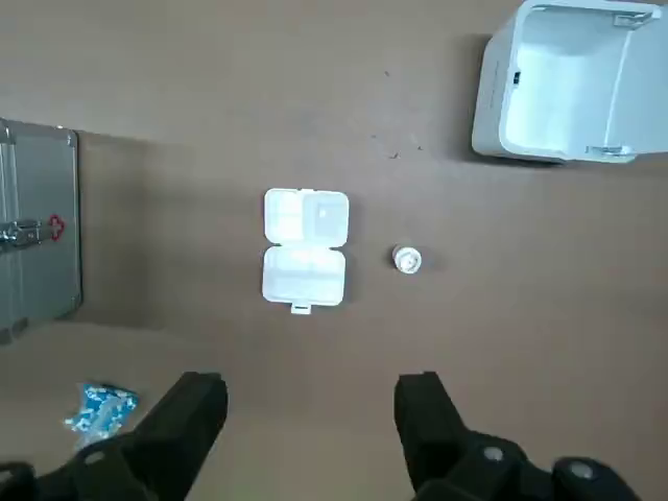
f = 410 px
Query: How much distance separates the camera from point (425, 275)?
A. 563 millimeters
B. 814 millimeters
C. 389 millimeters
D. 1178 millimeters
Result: A. 563 millimeters
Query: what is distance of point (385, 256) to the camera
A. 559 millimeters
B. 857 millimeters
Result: A. 559 millimeters
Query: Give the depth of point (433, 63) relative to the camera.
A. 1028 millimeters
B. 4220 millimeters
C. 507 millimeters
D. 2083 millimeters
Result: C. 507 millimeters
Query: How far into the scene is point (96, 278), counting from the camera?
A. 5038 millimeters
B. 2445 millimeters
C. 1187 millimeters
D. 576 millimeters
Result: D. 576 millimeters
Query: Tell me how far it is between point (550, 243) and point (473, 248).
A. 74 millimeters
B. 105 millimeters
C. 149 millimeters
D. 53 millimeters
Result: B. 105 millimeters
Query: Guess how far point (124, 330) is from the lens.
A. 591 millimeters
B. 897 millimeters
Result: A. 591 millimeters
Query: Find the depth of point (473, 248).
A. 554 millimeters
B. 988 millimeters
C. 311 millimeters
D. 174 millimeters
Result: A. 554 millimeters
